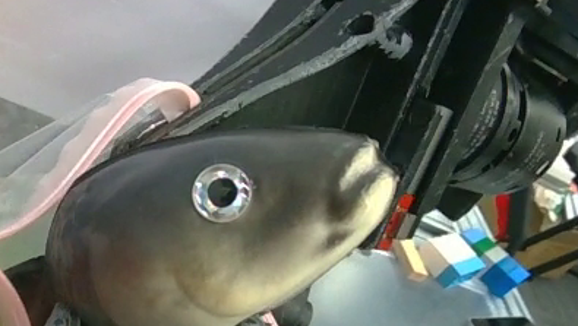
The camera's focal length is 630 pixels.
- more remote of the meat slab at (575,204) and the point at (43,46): Meat slab not found.
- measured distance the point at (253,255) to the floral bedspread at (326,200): Not visible.
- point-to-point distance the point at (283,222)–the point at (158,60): 60 centimetres.
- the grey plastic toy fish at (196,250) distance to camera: 11 centimetres.
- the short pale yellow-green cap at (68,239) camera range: Not visible.
